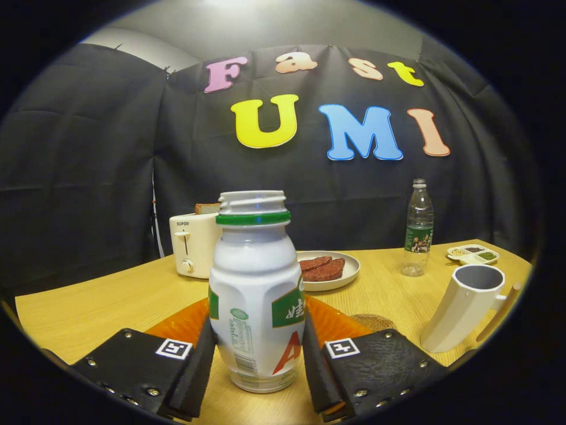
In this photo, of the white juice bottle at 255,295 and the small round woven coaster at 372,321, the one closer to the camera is the white juice bottle.
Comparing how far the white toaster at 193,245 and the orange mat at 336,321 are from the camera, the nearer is the orange mat.
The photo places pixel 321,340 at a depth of 7.6 cm.
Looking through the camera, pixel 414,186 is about 31.7 cm away.
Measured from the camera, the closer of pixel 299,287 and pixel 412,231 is pixel 299,287.
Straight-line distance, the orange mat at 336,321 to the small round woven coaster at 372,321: 12.4 cm.
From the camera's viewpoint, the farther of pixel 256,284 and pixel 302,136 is pixel 302,136.
